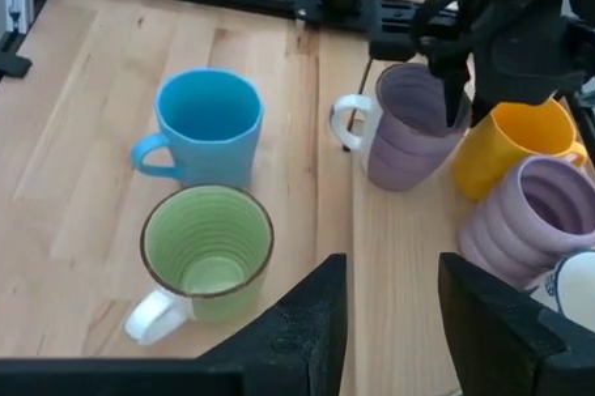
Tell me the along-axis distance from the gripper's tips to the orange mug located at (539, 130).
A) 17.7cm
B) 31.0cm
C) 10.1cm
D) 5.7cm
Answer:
B)
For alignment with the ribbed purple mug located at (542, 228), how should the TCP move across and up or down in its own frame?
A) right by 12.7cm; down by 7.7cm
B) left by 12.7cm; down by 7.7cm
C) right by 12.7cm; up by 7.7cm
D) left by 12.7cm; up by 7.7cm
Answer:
A)
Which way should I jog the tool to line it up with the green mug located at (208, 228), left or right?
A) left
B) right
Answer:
A)
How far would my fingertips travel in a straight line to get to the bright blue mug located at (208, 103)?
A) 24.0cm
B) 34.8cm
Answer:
B)
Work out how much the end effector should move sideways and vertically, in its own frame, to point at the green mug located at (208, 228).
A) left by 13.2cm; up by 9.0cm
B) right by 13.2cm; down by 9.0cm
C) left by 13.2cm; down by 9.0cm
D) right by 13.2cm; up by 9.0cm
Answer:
C)
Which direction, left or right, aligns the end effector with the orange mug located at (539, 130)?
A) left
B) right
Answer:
B)
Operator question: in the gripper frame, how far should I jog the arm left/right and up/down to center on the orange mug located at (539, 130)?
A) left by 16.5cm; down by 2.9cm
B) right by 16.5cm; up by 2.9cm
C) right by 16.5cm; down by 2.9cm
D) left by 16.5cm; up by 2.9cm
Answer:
C)
